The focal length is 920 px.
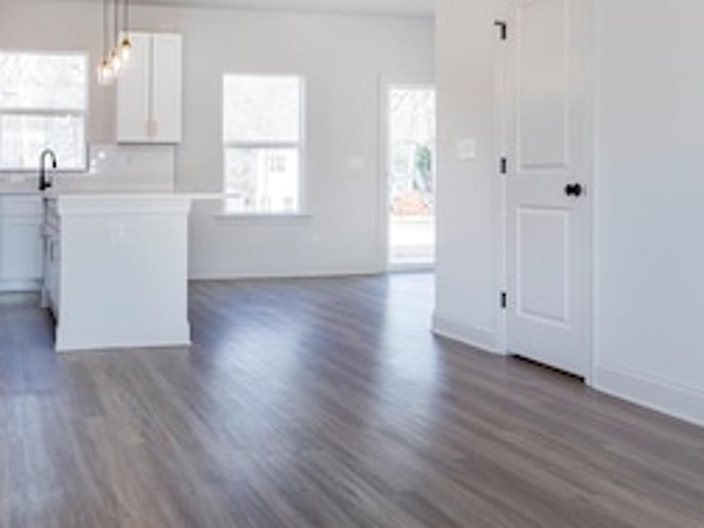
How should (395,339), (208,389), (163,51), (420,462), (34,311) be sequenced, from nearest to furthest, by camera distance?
(420,462)
(208,389)
(395,339)
(34,311)
(163,51)

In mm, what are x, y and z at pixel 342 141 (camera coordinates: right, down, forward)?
(-137, -1288, 9973)

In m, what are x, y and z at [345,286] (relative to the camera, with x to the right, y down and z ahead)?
(-0.09, 0.23, 9.05)

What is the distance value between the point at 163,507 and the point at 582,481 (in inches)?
55.8

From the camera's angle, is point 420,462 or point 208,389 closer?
point 420,462

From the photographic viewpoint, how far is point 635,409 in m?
4.30

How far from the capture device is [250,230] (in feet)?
31.6

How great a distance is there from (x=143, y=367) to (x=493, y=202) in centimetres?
224

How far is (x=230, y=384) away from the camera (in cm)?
461

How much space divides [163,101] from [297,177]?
1688 mm

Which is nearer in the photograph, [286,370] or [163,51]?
[286,370]

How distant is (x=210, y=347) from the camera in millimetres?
5636

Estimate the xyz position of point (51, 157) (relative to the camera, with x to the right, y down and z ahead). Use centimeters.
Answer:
(-289, -101, 867)

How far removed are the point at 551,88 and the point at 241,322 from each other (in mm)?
2802

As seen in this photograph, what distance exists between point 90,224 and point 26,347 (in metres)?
0.87

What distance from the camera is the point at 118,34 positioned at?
29.6 feet

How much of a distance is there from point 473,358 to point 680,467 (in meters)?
2.08

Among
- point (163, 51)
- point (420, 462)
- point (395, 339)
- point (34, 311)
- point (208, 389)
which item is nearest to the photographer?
point (420, 462)

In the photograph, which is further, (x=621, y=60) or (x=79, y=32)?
(x=79, y=32)

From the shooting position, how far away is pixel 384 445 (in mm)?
3561

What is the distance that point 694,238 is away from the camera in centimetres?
411

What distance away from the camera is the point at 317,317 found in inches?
276

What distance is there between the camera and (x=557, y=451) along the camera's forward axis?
11.7 feet
